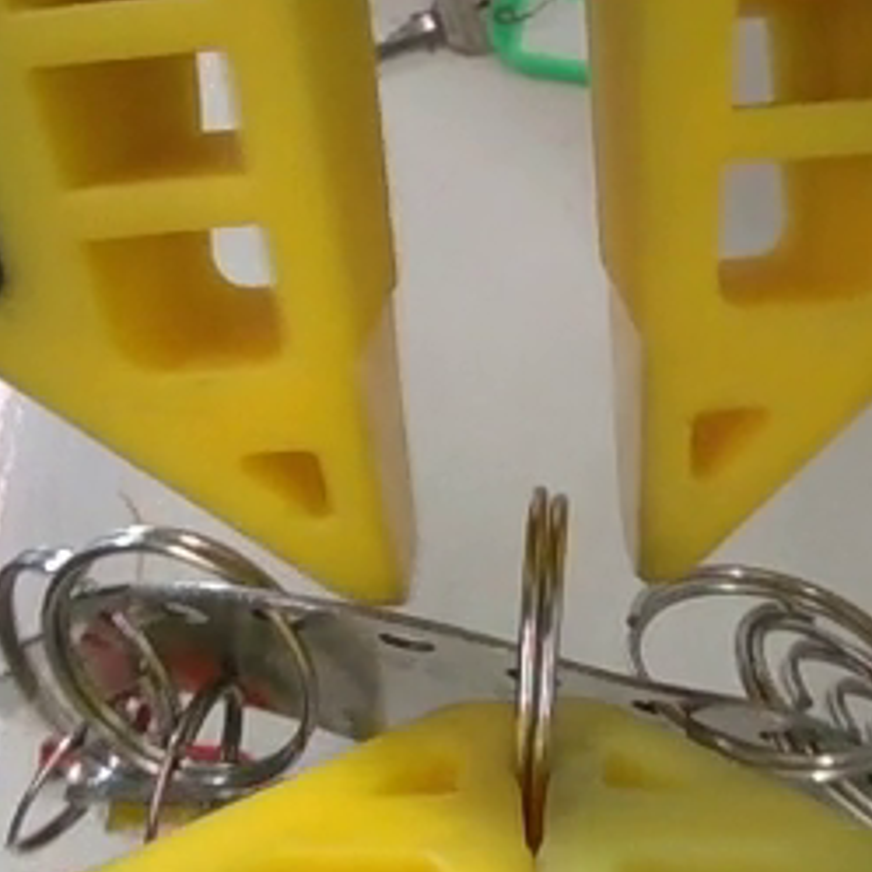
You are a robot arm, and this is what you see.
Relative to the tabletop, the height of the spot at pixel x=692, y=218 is 18cm.
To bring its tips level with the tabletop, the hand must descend 15cm.
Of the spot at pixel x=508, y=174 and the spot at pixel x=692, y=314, the spot at pixel x=692, y=314 is higher.
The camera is 25cm above the tabletop.
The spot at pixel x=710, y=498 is 16cm above the tabletop.
